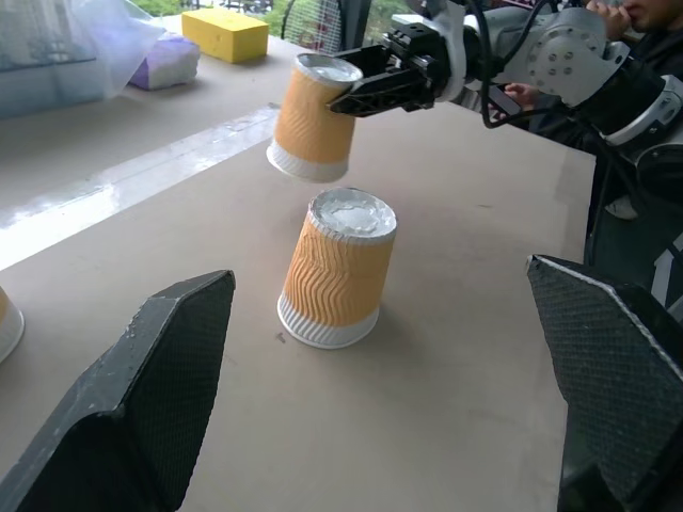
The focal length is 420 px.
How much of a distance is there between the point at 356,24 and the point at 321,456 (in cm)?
150.4

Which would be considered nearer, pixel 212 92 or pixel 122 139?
pixel 122 139

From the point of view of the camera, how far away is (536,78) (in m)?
0.33

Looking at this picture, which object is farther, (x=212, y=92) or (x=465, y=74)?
(x=212, y=92)

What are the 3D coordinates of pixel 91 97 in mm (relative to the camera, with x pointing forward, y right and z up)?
(458, -271, 177)

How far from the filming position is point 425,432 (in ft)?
0.78

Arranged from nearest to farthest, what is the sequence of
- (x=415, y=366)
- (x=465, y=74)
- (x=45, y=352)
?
(x=45, y=352)
(x=415, y=366)
(x=465, y=74)

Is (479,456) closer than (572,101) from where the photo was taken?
Yes

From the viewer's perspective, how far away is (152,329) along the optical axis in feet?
0.22

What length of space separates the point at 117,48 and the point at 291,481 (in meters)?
0.48

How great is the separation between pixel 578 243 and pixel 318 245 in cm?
31.5

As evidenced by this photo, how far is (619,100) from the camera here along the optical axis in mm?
329

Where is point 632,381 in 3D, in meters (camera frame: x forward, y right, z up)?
(0.065, 0.045, -0.019)

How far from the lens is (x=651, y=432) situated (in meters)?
0.06

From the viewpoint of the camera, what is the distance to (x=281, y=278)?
0.31 metres

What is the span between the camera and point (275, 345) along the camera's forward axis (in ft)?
0.86

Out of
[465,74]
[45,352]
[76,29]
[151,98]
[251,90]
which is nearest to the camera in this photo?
[45,352]

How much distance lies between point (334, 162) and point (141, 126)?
0.24m

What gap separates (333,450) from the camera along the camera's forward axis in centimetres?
21.9

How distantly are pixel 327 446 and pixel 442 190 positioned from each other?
12.59 inches

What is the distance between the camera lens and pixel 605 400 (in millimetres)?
72

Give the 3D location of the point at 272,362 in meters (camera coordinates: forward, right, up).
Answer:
(0.253, -0.040, -0.062)

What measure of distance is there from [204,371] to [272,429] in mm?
156
